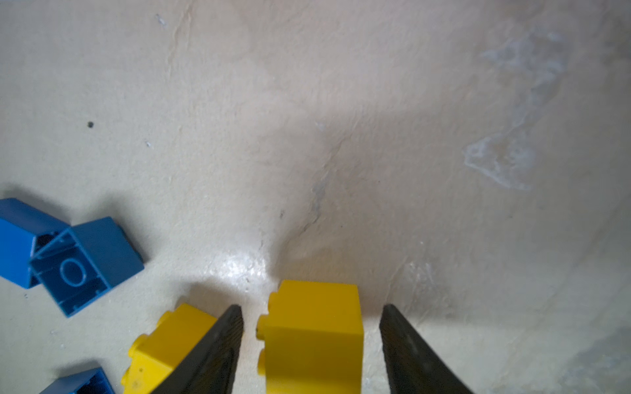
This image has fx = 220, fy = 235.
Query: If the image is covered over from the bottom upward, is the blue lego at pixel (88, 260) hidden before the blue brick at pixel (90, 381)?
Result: no
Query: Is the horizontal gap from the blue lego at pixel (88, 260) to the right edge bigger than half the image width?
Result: yes
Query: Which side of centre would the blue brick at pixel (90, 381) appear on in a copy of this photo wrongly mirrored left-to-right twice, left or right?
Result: left
